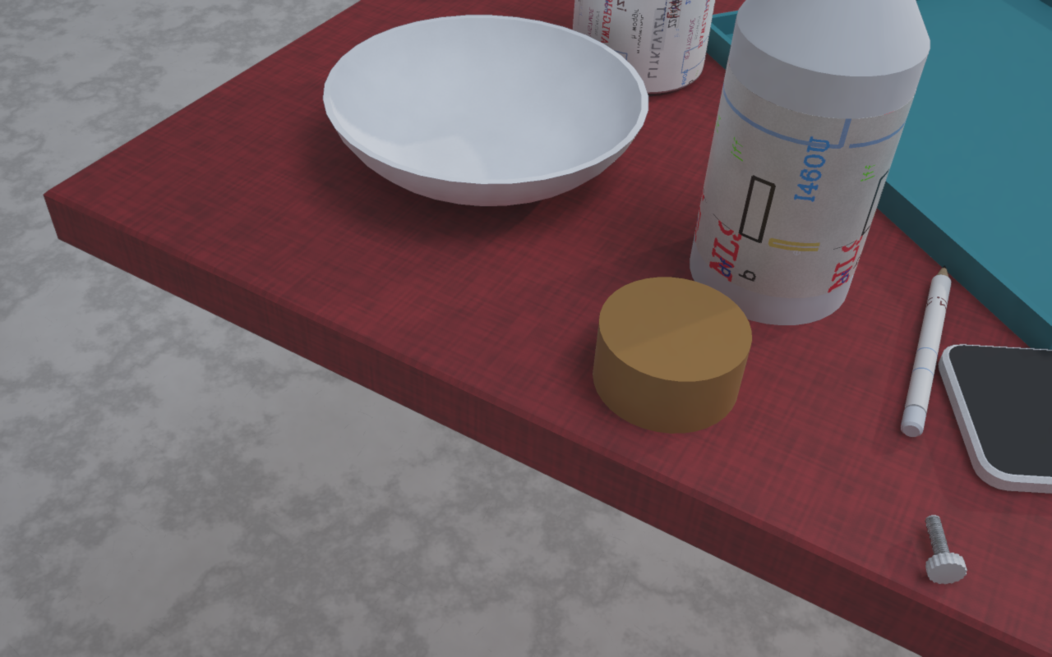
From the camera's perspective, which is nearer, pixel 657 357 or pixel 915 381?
pixel 657 357

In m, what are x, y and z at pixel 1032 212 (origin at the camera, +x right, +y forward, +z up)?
(0.239, 0.487, 0.055)

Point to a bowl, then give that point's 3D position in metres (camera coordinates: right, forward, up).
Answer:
[486, 107], at (-0.021, 0.533, 0.114)

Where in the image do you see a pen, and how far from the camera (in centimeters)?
[926, 356], 40.5 centimeters

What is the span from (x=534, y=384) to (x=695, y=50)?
9.51 inches

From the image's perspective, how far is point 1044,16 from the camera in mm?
640

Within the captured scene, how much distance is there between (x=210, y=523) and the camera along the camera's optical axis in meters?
1.103

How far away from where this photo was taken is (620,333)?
0.378 meters

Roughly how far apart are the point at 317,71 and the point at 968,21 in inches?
15.46

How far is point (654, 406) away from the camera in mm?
373

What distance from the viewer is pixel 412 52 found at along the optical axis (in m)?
0.528

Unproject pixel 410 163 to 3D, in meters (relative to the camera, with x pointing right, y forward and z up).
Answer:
(-0.055, 0.493, 0.079)

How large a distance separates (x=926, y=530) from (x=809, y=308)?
0.105 metres

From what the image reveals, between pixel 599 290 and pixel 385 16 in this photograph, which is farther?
pixel 385 16

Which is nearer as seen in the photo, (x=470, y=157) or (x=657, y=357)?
(x=657, y=357)

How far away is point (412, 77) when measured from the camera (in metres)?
0.528

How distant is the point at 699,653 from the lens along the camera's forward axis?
39.95 inches

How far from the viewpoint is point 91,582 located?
1045 millimetres

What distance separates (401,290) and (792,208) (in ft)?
0.530
